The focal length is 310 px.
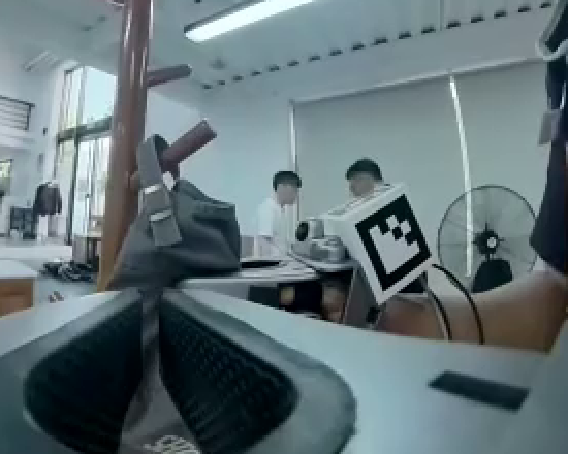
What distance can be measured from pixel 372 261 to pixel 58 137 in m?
4.088

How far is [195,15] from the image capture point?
219.4cm

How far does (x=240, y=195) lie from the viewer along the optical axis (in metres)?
3.925

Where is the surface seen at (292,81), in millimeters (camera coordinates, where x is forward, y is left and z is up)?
(3530, -180, 1667)

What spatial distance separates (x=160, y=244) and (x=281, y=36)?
10.455 feet

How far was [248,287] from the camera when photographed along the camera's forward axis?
235 mm

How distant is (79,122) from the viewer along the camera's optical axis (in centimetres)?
308.9

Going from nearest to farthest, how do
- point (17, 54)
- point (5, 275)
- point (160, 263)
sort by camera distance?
point (160, 263), point (5, 275), point (17, 54)

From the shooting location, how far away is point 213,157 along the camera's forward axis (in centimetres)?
393.6

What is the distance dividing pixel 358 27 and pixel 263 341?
3414 mm

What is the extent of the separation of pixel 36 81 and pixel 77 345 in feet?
14.588

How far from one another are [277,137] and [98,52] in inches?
88.85

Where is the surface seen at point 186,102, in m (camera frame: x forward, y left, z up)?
(3.576, 1.143, 1.548)

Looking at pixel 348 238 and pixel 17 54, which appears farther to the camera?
pixel 17 54

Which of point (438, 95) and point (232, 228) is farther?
point (438, 95)

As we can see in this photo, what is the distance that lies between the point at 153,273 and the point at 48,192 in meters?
3.930

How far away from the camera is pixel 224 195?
3.972m

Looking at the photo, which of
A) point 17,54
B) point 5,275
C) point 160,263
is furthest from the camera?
point 17,54

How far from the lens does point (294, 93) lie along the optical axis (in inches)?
140.06

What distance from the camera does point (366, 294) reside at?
0.835ft

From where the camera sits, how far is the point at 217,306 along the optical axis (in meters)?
0.104

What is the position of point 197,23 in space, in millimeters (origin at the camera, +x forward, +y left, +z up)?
(1852, 521, 1427)

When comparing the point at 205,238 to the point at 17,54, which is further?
the point at 17,54
